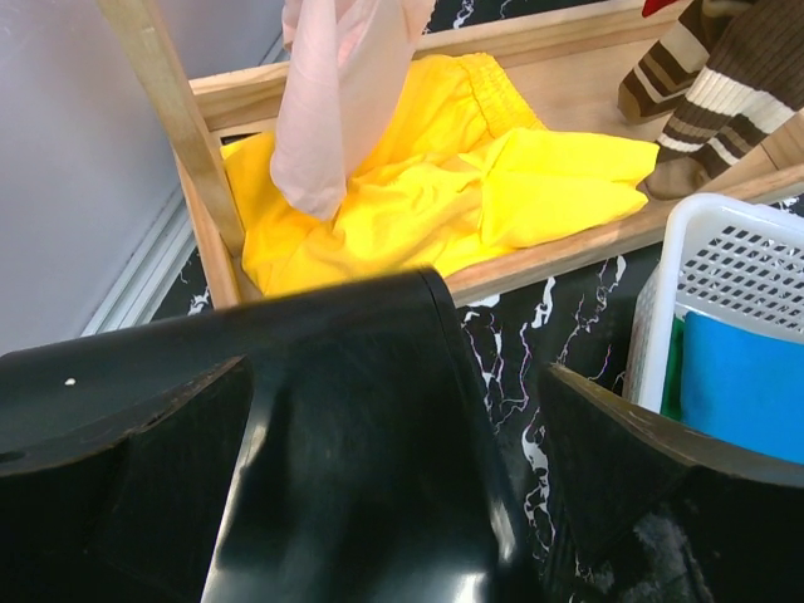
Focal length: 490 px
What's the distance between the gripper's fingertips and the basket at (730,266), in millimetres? 365 mm
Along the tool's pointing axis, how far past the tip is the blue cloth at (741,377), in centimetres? 9.2 cm
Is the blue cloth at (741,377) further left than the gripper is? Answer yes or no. no
